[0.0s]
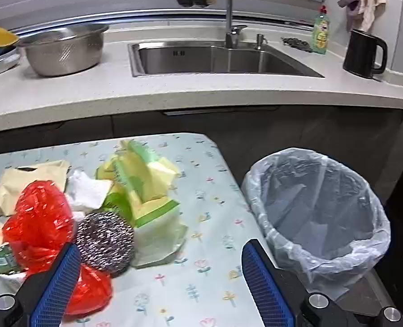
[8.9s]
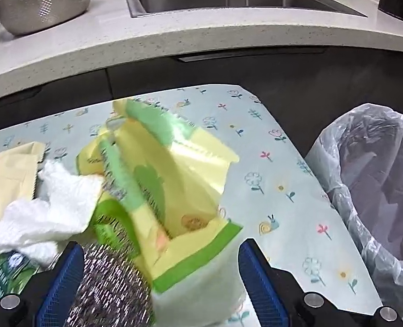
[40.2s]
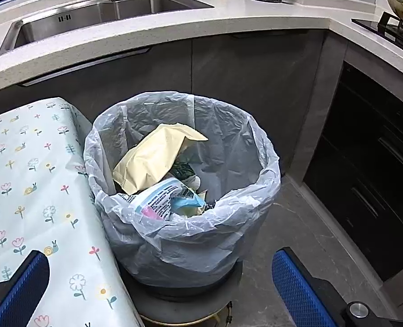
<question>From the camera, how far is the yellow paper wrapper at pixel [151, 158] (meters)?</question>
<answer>The yellow paper wrapper at pixel [151, 158] lies at roughly 0.378 m from the camera.</answer>
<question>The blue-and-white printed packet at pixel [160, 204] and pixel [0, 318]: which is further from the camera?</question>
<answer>For the blue-and-white printed packet at pixel [160, 204] versus pixel [0, 318], the deeper object is the blue-and-white printed packet at pixel [160, 204].</answer>
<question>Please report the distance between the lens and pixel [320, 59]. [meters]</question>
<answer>From the viewpoint of this photo, pixel [320, 59] is 0.873 m away.</answer>
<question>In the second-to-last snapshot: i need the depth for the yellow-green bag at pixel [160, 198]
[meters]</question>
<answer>Relative to the camera, the yellow-green bag at pixel [160, 198] sits at a depth of 0.143 m.</answer>
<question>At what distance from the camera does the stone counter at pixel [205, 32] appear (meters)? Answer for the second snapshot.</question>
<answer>Relative to the camera, the stone counter at pixel [205, 32] sits at a depth of 0.387 m.</answer>
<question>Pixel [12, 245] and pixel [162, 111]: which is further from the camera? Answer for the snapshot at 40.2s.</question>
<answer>Of pixel [12, 245] and pixel [162, 111], the one sitting further away is pixel [162, 111].</answer>
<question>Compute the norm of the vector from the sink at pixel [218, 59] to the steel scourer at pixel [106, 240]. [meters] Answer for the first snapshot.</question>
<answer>Measured in 3D, the distance from the sink at pixel [218, 59] to the steel scourer at pixel [106, 240] is 0.916 m.</answer>
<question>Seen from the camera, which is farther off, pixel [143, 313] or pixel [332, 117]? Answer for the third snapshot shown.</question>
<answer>Between pixel [143, 313] and pixel [332, 117], the more distant from the lens is pixel [332, 117].</answer>
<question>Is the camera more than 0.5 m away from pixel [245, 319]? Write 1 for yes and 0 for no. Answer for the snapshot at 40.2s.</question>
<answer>1</answer>
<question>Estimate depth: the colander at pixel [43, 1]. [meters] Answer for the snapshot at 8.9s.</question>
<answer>The colander at pixel [43, 1] appears at a camera distance of 0.418 m.</answer>
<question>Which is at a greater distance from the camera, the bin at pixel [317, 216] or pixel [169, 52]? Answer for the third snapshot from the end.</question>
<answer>Given the bin at pixel [317, 216] and pixel [169, 52], the farther one from the lens is pixel [169, 52].</answer>
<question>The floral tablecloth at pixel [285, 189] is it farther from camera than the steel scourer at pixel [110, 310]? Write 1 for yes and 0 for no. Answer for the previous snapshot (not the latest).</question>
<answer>1</answer>
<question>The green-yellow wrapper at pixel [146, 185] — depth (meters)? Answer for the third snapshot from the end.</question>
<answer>Looking through the camera, the green-yellow wrapper at pixel [146, 185] is about 0.308 m away.</answer>
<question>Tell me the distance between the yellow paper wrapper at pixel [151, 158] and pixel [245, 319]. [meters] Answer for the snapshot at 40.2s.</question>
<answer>Pixel [245, 319] lies at a distance from the yellow paper wrapper at pixel [151, 158] of about 0.762 m.</answer>
